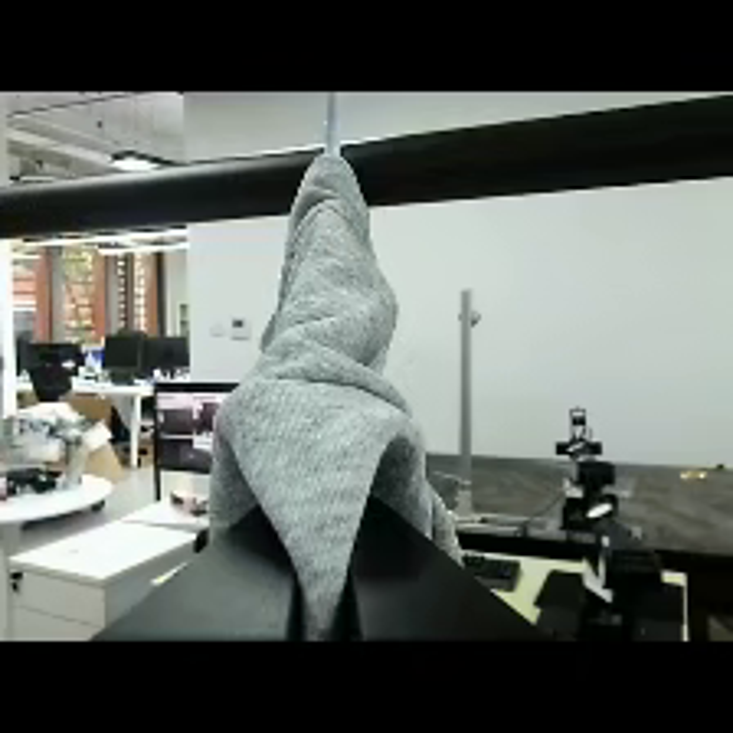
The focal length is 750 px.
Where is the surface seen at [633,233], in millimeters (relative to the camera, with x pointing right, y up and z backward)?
(1133, 624, -2706)

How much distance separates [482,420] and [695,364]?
30.03 inches

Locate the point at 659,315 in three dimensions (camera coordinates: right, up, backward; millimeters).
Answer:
(1221, 328, -2693)

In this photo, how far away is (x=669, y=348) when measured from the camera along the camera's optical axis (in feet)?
8.818

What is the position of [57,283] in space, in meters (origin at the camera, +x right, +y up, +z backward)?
(-1.885, 0.897, -5.421)

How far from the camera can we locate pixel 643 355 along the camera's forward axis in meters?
2.710

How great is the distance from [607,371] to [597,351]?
0.080 m

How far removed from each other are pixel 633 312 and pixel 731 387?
0.421 m

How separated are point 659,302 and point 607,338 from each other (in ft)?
0.704

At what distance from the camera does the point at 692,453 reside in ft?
8.792

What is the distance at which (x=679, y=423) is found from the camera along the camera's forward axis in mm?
2688

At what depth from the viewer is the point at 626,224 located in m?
2.710

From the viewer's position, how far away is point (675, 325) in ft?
8.796

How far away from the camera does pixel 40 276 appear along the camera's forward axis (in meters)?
5.424

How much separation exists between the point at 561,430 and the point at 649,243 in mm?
736

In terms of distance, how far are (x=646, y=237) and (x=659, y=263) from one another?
0.345 ft

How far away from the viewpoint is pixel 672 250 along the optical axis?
105.40 inches

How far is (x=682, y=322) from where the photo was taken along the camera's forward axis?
2.676 meters
